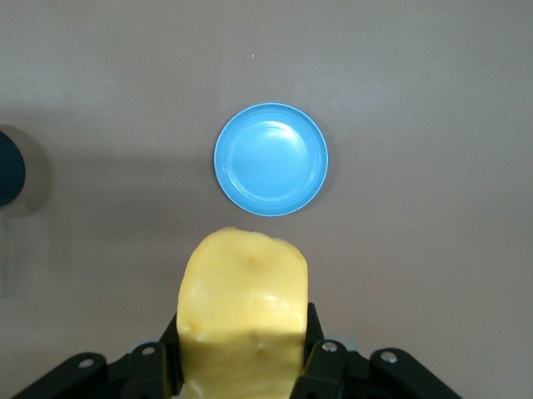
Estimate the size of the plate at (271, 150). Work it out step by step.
True size ≈ 19.7 cm
Opposite edges: (214, 159), (327, 159)
Size in the image = 327 − 214 = 113 px
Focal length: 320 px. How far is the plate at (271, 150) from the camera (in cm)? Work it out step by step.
Depth = focal length × true size / size in the image = 320 × 19.7 / 113 = 55.8 cm
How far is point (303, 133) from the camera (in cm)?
55.8
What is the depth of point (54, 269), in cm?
64.1
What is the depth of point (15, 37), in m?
0.542
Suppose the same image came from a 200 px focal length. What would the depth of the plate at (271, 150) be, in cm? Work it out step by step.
Depth = focal length × true size / size in the image = 200 × 19.7 / 113 = 34.9 cm
